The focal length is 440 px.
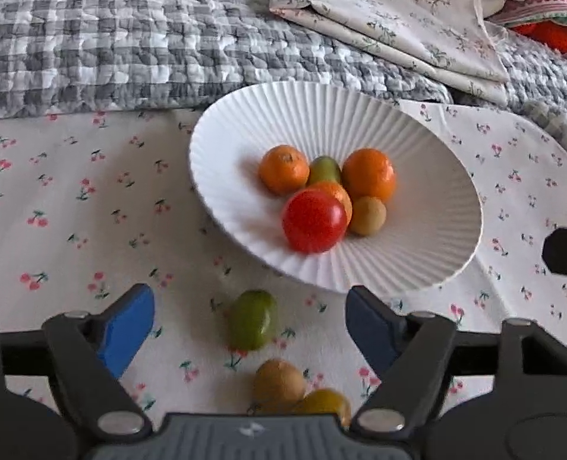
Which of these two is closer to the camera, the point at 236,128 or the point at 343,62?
the point at 236,128

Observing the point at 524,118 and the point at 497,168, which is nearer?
the point at 497,168

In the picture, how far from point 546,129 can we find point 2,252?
55.4 centimetres

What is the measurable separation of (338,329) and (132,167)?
7.28 inches

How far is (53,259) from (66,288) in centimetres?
2.4

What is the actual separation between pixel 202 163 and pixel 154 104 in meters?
0.11

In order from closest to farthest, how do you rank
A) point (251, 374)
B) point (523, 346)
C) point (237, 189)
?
point (523, 346) < point (251, 374) < point (237, 189)

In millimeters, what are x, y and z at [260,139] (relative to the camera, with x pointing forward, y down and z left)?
(334, -69, 17)

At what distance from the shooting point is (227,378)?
0.23 meters

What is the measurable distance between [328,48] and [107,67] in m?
0.22

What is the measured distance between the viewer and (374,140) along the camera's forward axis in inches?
14.32

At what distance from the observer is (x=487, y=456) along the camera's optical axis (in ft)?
0.17

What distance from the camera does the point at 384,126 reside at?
1.204ft

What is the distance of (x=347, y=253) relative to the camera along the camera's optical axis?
286 mm

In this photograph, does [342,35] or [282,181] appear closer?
[282,181]

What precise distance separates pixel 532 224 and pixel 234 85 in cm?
30.0

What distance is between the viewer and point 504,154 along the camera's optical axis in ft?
1.38

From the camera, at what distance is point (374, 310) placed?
121mm

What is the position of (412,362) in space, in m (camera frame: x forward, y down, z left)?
(0.082, 0.026, -0.025)

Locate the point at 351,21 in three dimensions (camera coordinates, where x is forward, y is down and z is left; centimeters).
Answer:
(41.8, -21.4, -7.4)

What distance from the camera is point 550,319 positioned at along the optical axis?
30.2 cm

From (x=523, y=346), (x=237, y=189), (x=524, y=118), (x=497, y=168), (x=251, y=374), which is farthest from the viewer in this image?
(x=524, y=118)

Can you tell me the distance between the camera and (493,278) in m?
0.32
